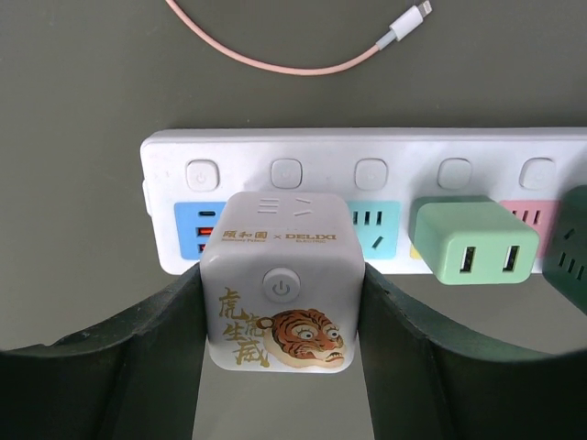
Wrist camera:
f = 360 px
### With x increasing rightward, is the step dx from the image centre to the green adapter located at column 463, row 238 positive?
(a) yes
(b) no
a

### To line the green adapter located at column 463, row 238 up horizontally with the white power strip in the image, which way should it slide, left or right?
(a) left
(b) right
a

